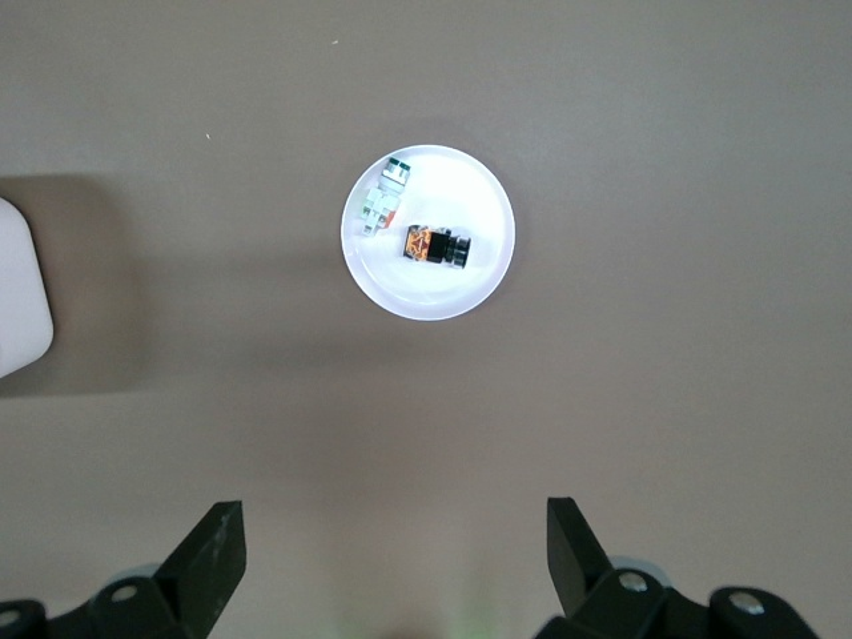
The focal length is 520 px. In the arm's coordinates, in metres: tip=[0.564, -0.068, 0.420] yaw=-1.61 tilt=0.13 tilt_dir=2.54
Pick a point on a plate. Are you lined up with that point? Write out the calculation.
Plate: pixel (439, 300)
Where the gripper would land: (442, 289)
Error right in the image ≈ -0.003 m
Error up in the image ≈ -0.011 m
Image right, in the arm's axes = (cos(yaw), sin(yaw)) = (cos(-1.61), sin(-1.61)) = (-0.039, -0.999)
Image up, in the arm's axes = (-sin(yaw), cos(yaw)) = (0.999, -0.039)
Move = error right · image right + error up · image up = -0.003 · (-0.039, -0.999) + (-0.011) · (0.999, -0.039) = (-0.011, 0.003) m
Goal = tip + move = (0.564, -0.068) + (-0.011, 0.003) = (0.553, -0.065) m
Length of the move = √((-0.011)² + 0.003²) = 0.011 m
Lined up (within 0.02 m)? 0.011 < 0.02, so yes
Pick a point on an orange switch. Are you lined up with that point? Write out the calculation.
Orange switch: pixel (438, 245)
Where the gripper would land: (442, 289)
Error right in the image ≈ -0.003 m
Error up in the image ≈ 0.051 m
Image right, in the arm's axes = (cos(yaw), sin(yaw)) = (cos(-1.61), sin(-1.61)) = (-0.039, -0.999)
Image up, in the arm's axes = (-sin(yaw), cos(yaw)) = (0.999, -0.039)
Move = error right · image right + error up · image up = -0.003 · (-0.039, -0.999) + 0.051 · (0.999, -0.039) = (0.051, 0.001) m
Goal = tip + move = (0.564, -0.068) + (0.051, 0.001) = (0.615, -0.067) m
Length of the move = √(0.051² + 0.001²) = 0.051 m
Lined up (within 0.02 m)? 0.051 ≥ 0.02, so no
